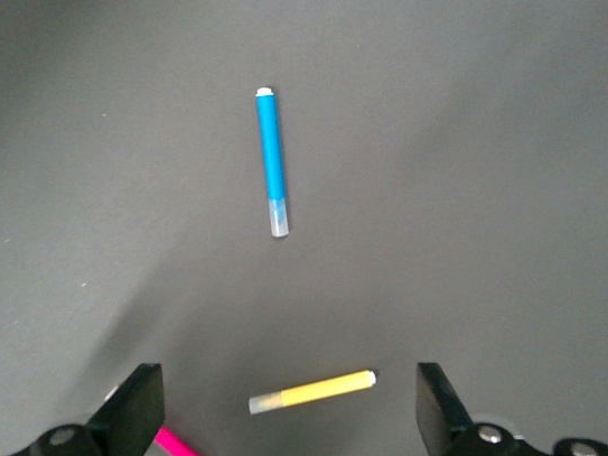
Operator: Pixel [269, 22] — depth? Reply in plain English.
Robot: It's 0.371 m away.
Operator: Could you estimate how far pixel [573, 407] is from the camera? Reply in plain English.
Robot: Approximately 0.452 m.
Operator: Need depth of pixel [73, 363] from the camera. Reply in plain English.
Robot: That's 0.449 m.
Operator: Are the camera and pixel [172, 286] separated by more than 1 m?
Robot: no
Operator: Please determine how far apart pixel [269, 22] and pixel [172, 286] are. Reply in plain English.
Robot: approx 0.260 m
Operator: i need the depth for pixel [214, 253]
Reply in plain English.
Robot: 0.420 m from the camera.
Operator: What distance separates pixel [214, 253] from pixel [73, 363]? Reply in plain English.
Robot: Just about 0.194 m.
